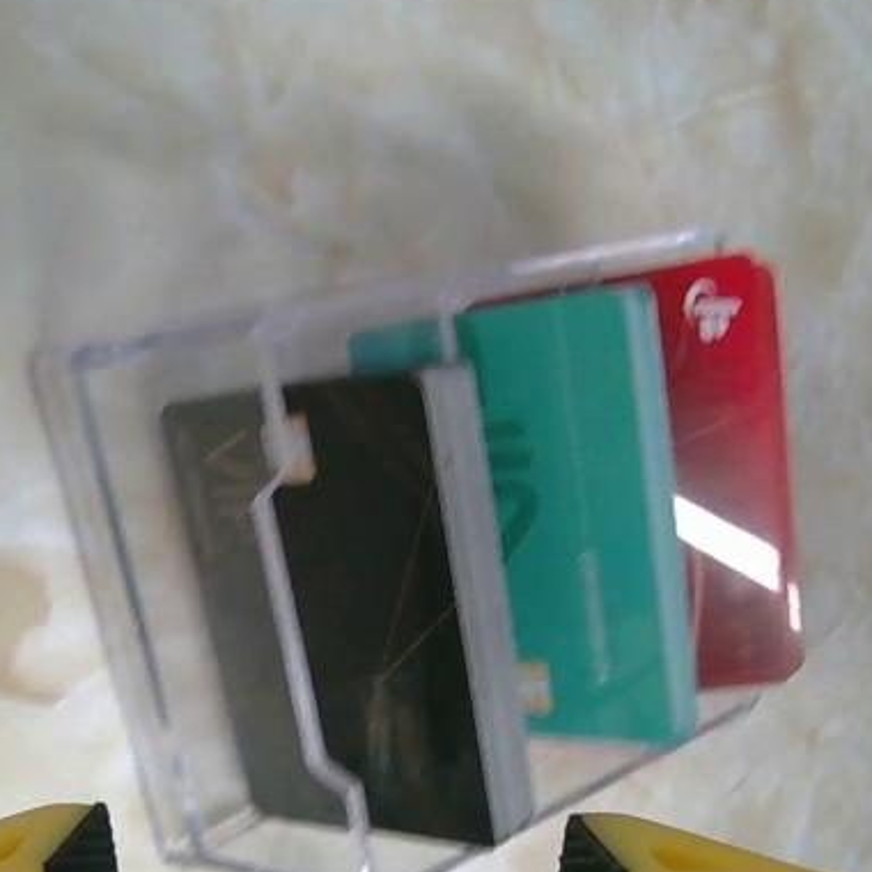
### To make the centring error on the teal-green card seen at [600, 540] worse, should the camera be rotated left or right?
Left.

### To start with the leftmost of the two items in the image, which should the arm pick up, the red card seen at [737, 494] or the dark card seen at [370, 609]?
The dark card.

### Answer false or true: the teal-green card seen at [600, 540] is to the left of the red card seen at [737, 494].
True.

